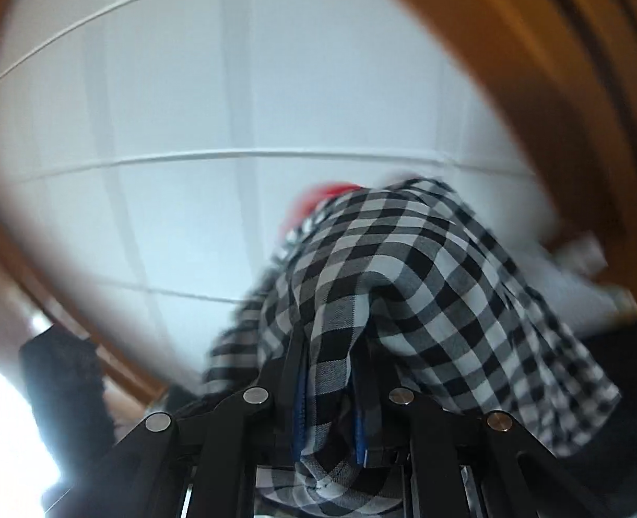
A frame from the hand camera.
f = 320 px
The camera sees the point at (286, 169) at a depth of 62.1 centimeters.
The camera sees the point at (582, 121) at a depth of 34.7 centimeters.
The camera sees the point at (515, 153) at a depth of 51.1 centimeters.
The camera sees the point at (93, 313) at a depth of 106.3 centimeters.
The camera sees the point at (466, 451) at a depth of 6.7 centimeters.
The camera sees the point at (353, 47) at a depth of 46.4 centimeters.
